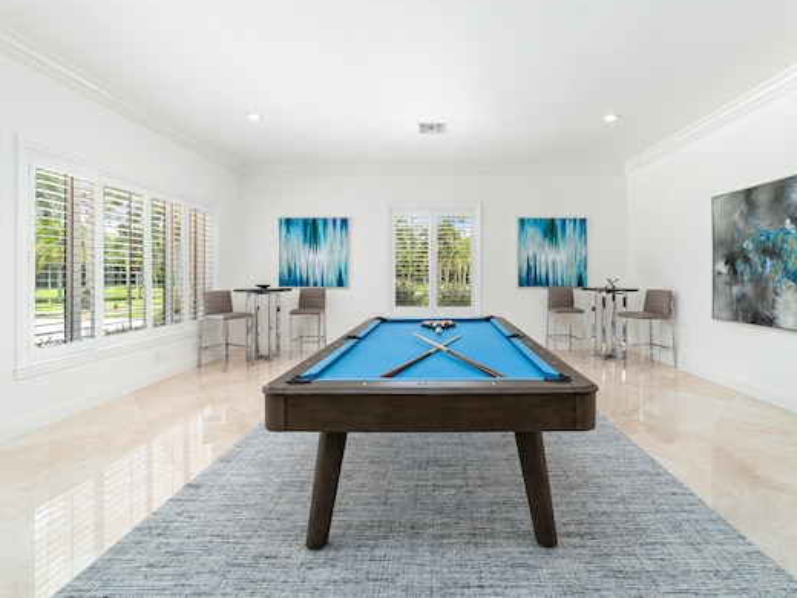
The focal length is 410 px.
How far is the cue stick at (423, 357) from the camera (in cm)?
200.6
